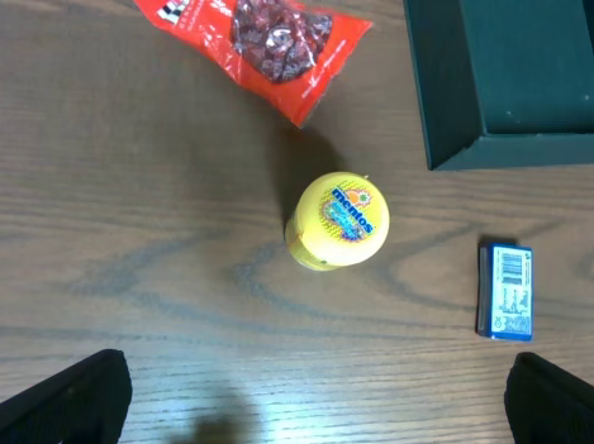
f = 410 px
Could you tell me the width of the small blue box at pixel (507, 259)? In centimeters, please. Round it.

4

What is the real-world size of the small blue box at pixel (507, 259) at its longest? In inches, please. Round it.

3

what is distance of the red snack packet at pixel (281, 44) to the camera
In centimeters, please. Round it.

32

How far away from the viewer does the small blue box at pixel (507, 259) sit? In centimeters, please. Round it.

33

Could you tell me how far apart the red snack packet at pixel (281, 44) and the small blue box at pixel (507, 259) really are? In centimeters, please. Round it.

25

